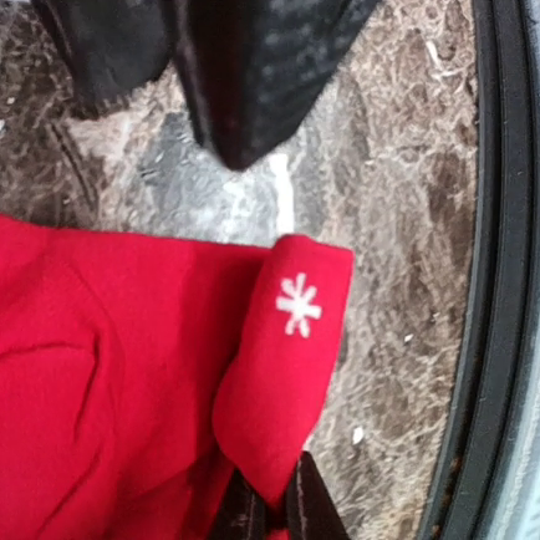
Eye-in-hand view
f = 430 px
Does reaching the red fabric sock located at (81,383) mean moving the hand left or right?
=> left
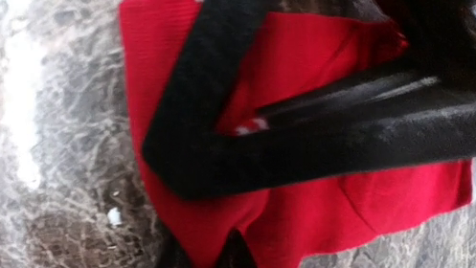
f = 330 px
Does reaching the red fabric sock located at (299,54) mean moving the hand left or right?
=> right
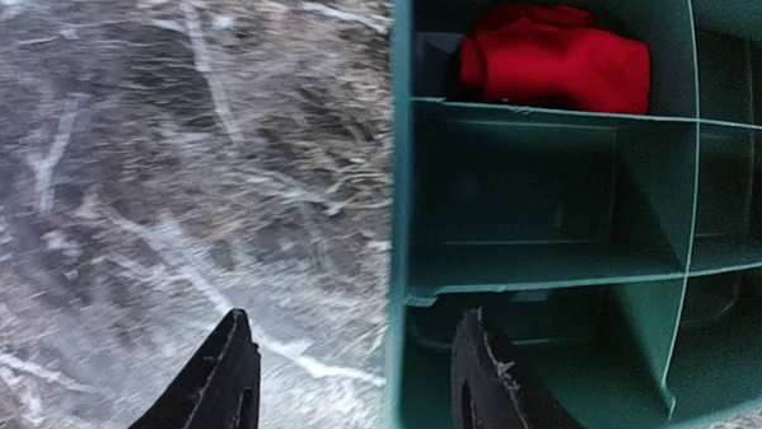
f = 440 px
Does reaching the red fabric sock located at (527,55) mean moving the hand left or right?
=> right
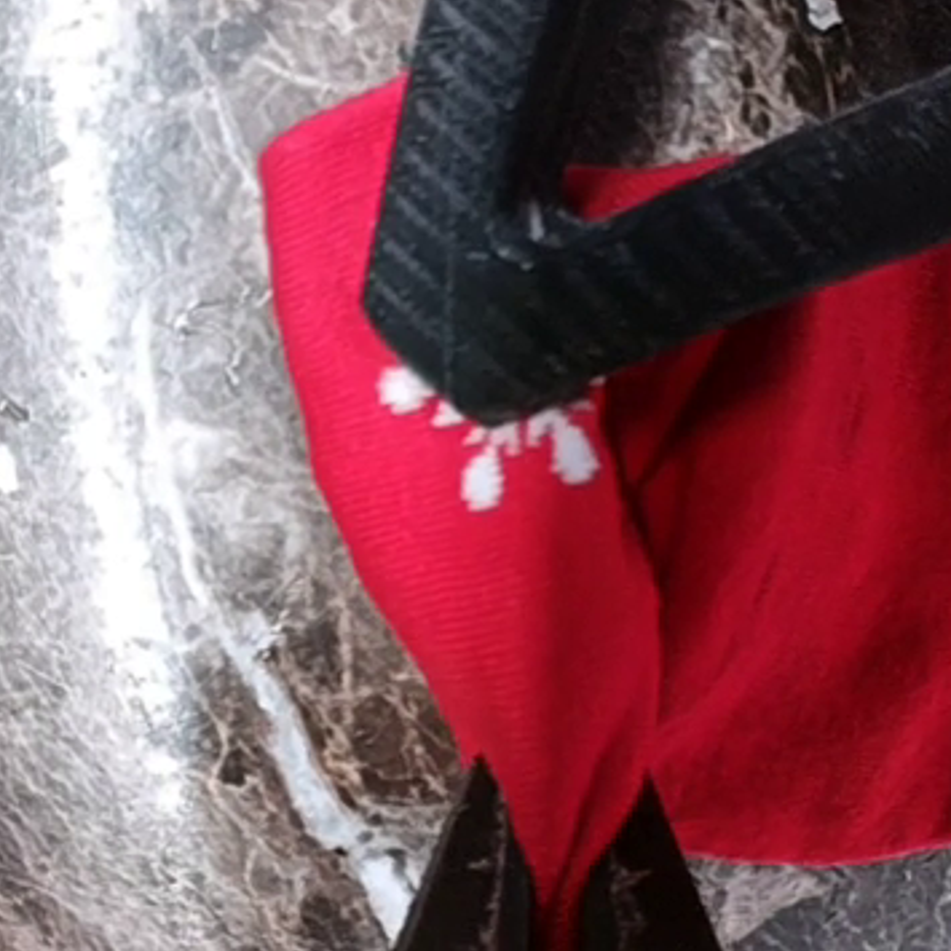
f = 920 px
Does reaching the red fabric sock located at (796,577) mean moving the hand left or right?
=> right
